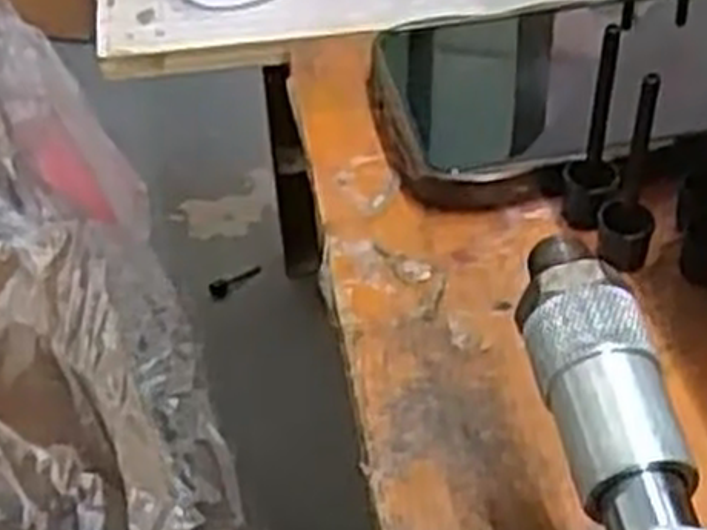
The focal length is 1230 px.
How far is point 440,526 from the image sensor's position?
28.7 cm

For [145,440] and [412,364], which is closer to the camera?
[412,364]

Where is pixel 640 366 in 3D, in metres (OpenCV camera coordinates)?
(0.053, 0.019, 0.227)

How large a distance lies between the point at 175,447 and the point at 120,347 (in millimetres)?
82

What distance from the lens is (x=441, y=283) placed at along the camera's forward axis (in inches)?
13.44

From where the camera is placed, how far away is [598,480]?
0.216 meters

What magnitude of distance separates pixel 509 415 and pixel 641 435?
0.093 meters

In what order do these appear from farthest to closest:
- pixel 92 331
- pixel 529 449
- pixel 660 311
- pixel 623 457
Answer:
1. pixel 92 331
2. pixel 660 311
3. pixel 529 449
4. pixel 623 457

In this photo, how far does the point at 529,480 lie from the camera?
11.64 inches

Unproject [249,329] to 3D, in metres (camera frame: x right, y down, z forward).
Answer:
(-0.108, 0.067, 1.286)

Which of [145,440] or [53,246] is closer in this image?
[145,440]

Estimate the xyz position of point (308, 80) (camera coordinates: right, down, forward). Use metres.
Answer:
(-0.015, -0.062, 0.412)

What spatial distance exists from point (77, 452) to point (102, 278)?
0.134m

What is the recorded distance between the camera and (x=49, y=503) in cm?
76.4

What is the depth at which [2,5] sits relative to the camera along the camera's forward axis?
102.4cm

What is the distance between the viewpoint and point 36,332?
72.6 centimetres

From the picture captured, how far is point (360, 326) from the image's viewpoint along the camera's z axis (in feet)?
1.090

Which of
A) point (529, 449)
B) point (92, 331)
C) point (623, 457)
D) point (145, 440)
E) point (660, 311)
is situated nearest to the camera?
point (623, 457)

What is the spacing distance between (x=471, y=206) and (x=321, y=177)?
4.8cm

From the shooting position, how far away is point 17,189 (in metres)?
0.790

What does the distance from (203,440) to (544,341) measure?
1.340 feet

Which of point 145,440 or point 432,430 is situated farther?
point 145,440

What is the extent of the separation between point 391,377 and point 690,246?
9.0 cm
